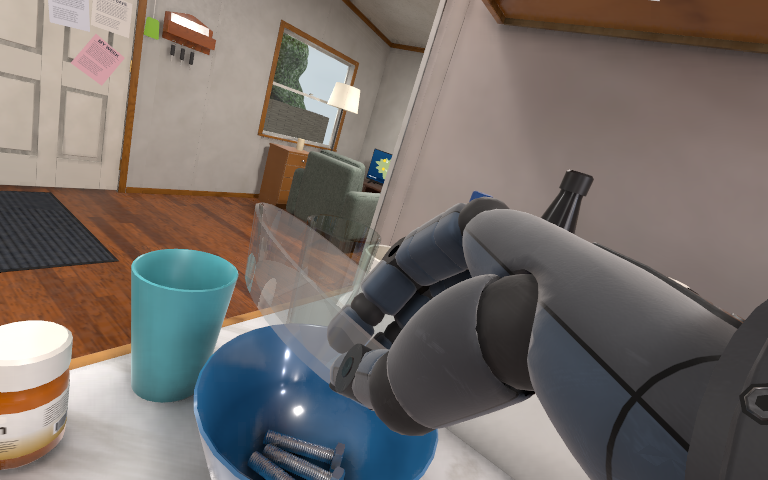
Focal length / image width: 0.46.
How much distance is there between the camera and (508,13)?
552 millimetres

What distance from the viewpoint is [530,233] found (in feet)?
0.274

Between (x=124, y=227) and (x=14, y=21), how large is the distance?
142.3 cm

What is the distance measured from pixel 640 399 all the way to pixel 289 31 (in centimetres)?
456.0

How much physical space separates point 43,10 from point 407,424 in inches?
141.13

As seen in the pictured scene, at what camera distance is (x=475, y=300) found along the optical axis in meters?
0.074

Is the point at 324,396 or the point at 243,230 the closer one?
the point at 324,396

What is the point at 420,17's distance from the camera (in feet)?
13.050

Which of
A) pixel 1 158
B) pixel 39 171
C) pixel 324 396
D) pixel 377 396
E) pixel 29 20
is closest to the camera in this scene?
pixel 377 396

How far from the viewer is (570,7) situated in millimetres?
475

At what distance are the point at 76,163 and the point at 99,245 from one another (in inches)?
43.92

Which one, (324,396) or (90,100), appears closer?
(324,396)

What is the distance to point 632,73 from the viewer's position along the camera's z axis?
49.2cm

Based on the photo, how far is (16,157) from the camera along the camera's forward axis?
8.456 ft

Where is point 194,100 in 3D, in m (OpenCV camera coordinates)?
(-1.742, -1.282, 3.356)

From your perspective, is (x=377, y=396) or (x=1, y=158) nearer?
(x=377, y=396)

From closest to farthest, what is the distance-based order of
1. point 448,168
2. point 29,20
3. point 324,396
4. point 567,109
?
point 324,396
point 567,109
point 448,168
point 29,20

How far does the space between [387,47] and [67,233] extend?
4349 millimetres

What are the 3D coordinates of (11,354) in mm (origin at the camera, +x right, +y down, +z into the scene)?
(-190, 58, 186)

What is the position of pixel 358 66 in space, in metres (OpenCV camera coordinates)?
(-0.333, -2.268, 4.772)

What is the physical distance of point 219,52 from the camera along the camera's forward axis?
3361mm

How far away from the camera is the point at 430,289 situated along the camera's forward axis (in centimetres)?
14.5

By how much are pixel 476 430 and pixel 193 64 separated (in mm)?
3813
